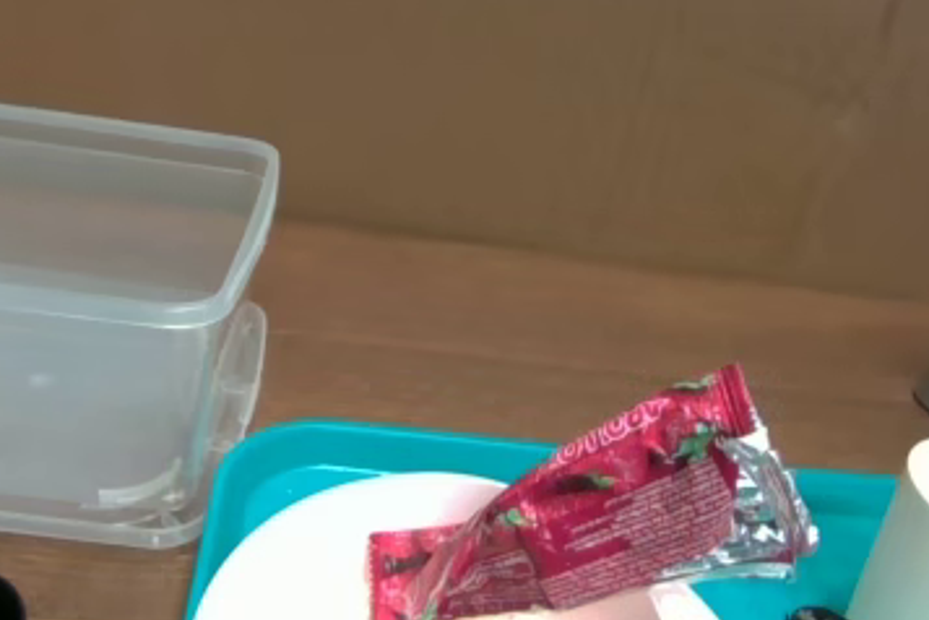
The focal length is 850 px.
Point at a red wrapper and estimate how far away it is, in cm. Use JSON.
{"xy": [625, 517], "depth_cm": 23.4}
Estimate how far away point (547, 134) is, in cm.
58.1
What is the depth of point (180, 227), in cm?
43.4
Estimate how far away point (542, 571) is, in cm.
24.6
